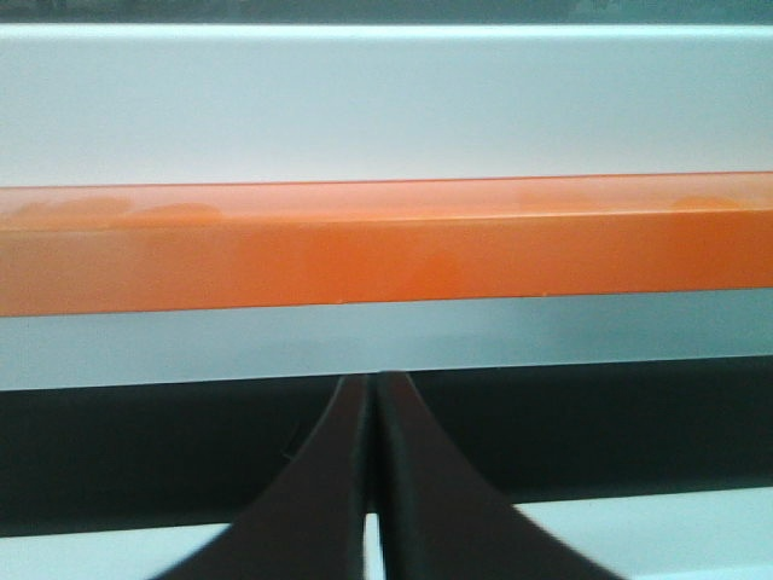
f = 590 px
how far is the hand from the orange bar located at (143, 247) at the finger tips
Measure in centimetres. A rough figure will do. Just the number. 6
